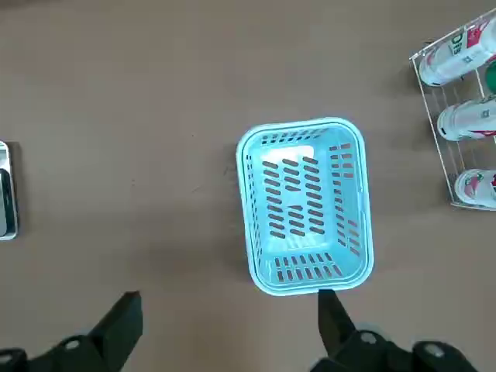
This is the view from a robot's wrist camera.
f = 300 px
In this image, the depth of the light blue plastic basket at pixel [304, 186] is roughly 61.6 cm.
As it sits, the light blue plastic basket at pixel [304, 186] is 15.8 cm tall.
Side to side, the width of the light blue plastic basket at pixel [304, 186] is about 19.5 cm.
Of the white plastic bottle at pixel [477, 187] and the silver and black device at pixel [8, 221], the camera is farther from the silver and black device.
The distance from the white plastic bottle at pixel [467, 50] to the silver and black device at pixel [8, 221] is 87.7 cm.
